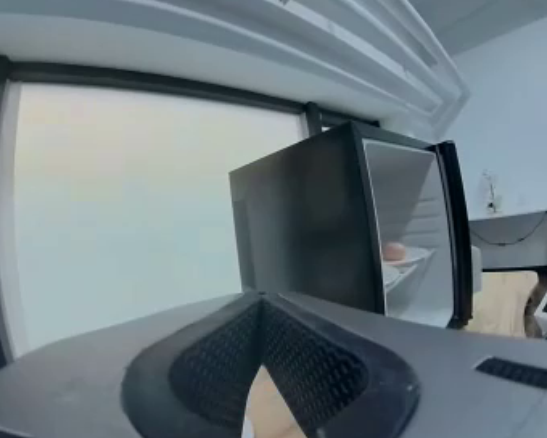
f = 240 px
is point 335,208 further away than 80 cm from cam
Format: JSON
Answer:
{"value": false}
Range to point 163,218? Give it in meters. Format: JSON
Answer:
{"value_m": 0.947}
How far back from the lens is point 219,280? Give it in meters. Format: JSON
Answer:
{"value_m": 1.083}
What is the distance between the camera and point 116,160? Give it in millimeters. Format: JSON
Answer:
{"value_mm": 839}
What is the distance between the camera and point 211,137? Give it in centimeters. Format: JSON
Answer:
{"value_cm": 110.0}
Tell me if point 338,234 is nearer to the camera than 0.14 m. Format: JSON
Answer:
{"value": false}
